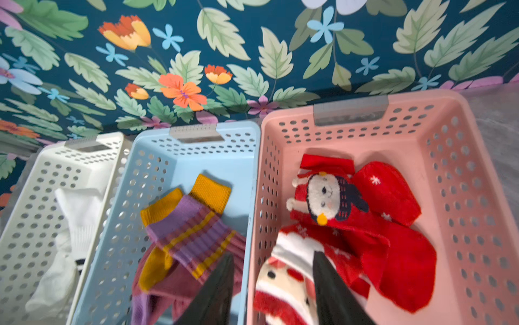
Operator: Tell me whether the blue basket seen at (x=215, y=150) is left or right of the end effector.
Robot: Left
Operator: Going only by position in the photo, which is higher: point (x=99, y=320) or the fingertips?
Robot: The fingertips
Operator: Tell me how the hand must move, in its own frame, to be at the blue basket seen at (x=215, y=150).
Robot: Left by 8.9 centimeters, down by 3.7 centimeters, forward by 21.3 centimeters
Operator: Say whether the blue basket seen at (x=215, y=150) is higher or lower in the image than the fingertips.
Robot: Higher
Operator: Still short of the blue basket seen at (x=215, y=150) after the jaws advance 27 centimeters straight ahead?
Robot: No
